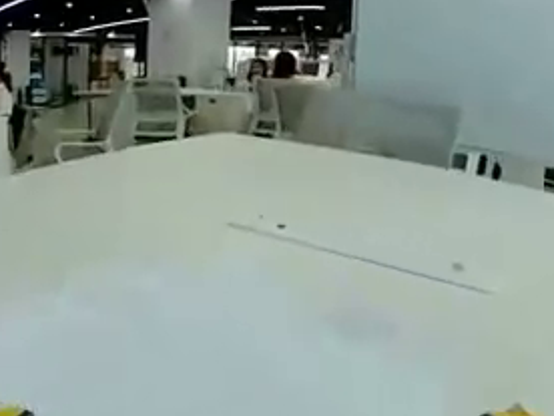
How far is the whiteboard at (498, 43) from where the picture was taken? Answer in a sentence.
The camera is 1035 millimeters from the whiteboard at (498, 43).

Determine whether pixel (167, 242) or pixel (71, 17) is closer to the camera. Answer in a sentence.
That's pixel (167, 242).

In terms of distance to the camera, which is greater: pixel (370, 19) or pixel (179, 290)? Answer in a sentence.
That would be pixel (370, 19).

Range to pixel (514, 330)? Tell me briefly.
Roughly 286 millimeters.

